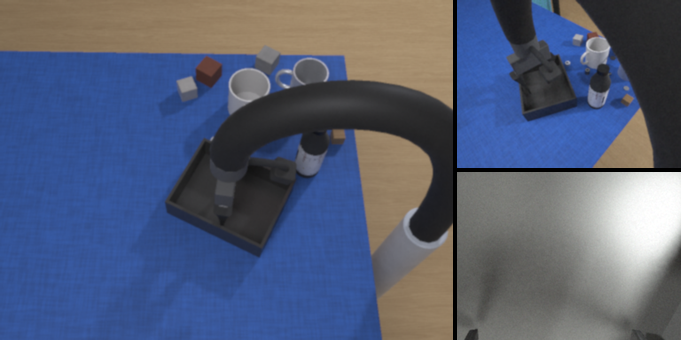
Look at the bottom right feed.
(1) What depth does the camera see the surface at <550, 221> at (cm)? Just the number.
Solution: 16.3
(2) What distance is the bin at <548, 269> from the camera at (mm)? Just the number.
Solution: 170
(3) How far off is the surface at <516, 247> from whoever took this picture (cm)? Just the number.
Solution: 16.5
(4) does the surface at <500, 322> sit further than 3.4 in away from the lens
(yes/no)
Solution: yes
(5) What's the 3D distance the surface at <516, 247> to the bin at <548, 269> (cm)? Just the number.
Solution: 2.2
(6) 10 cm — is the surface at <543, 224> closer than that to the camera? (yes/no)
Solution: no
